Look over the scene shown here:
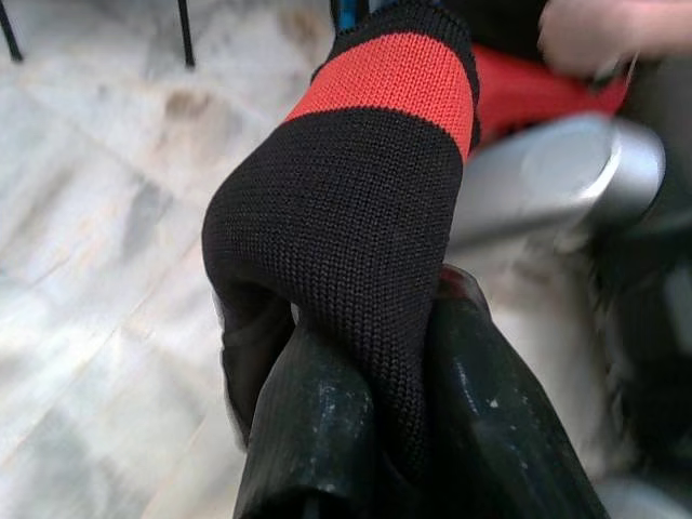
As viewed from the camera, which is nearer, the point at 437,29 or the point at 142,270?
the point at 437,29

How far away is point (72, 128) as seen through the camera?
96.4cm

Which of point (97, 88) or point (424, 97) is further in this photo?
point (97, 88)

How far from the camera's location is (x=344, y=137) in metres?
0.076

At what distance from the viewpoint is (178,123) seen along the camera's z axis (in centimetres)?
99.7

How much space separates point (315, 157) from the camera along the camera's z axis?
75 millimetres

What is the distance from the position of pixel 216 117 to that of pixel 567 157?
89.8cm

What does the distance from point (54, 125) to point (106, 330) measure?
1.623 ft

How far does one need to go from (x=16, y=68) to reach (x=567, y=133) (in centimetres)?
121.5

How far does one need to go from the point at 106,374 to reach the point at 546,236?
0.772m

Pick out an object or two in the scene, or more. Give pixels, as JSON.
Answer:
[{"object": "red band", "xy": [384, 78]}]

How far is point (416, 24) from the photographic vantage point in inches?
4.03

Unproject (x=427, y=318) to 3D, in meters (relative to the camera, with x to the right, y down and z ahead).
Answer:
(0.012, 0.009, 0.065)

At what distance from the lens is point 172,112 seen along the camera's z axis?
3.306ft

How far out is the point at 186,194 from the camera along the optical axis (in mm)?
928

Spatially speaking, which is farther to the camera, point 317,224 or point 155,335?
point 155,335

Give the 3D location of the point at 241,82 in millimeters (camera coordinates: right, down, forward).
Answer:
(-258, -434, 1071)

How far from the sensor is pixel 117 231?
882 millimetres
